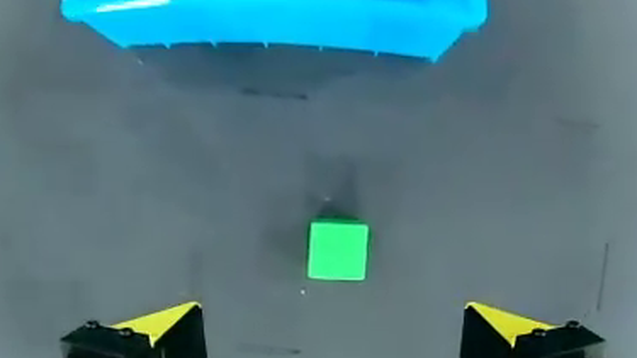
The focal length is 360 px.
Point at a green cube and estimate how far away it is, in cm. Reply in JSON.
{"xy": [337, 241], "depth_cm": 17.9}
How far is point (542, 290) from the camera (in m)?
0.216
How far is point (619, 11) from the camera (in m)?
0.227
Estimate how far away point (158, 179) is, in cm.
20.1
